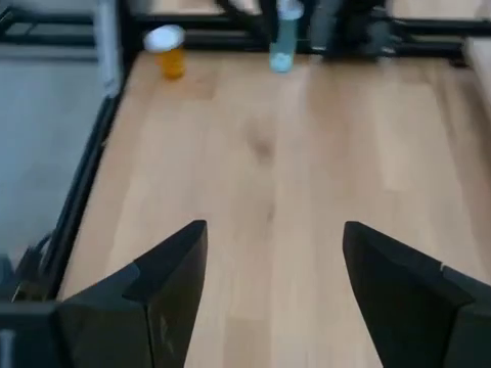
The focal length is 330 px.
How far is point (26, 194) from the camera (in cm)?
132.6
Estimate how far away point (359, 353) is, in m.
0.327
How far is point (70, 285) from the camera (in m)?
0.368
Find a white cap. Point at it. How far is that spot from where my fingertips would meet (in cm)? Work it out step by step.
Where the fingertips would meet: at (276, 237), depth ≈ 10.9 cm
White cap: at (164, 39), depth ≈ 47.1 cm
Ahead = object depth - fingertip depth = 47.1 - 10.9 = 36.2 cm
Right of the fingertips ≈ -12.5 cm
Down from the fingertips ≈ -22.2 cm
Straight-line distance = sqrt(ahead^2 + right^2 + down^2) = sqrt(36.2^2 + (-12.5)^2 + (-22.2)^2) = 44.3 cm
